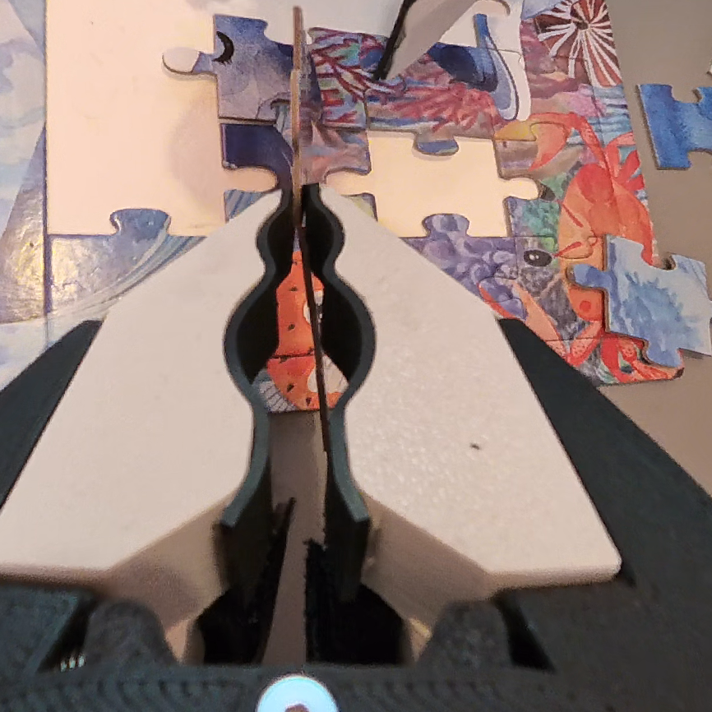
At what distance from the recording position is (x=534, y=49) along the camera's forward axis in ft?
0.757

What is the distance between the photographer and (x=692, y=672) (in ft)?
0.207

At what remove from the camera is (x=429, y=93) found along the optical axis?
0.209 metres

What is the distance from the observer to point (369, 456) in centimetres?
7.8

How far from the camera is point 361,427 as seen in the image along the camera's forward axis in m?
0.081
